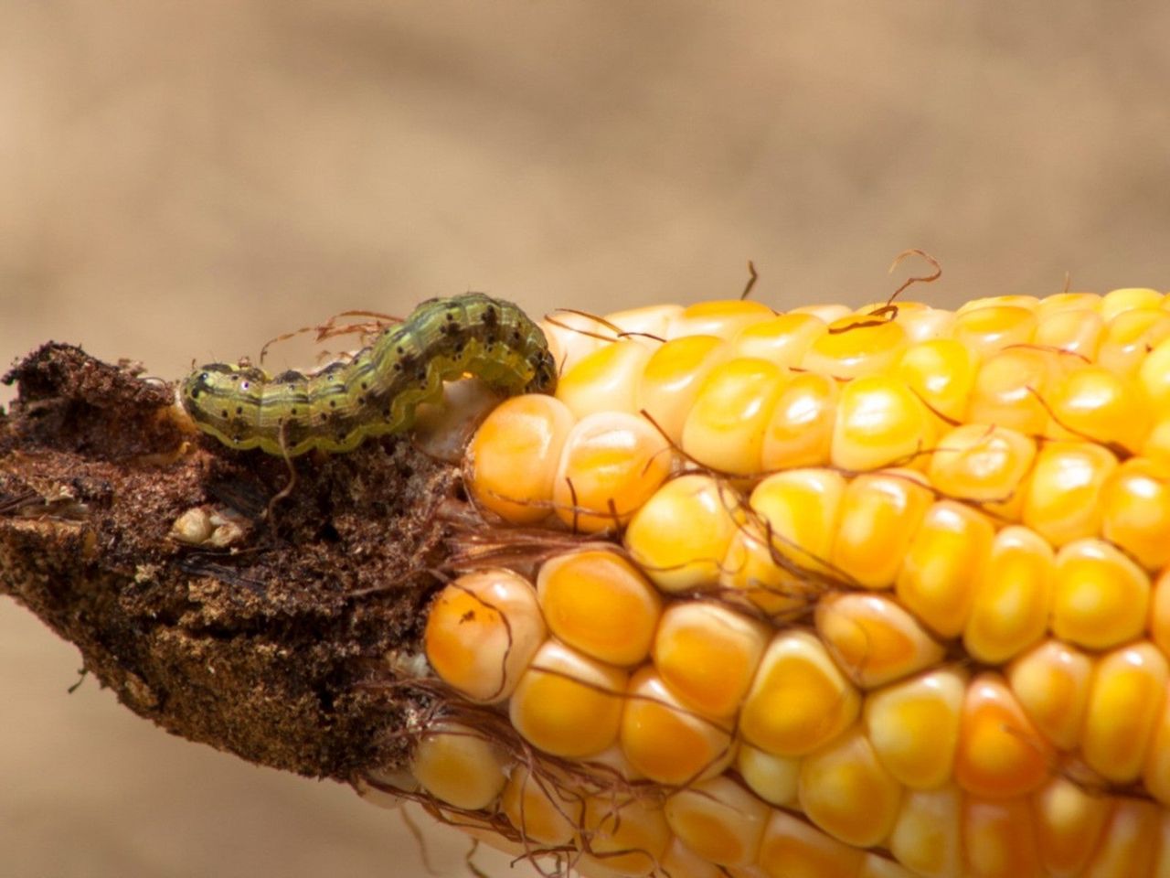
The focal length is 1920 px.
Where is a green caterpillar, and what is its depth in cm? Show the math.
Pixel: (372, 380)
Edge pixels: (196, 422), (544, 338)
Apparent size = sqrt((544 - 196)**2 + (422 - 338)**2) = 358 px
Physical size ~ 2.3 cm
Distance = focal length * physical size / apparent size = 1920 * 2.3 / 358 = 12.3 cm
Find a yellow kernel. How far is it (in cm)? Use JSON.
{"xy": [484, 634], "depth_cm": 11.8}
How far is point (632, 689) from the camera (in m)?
0.117
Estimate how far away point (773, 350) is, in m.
0.121
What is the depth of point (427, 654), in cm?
12.2
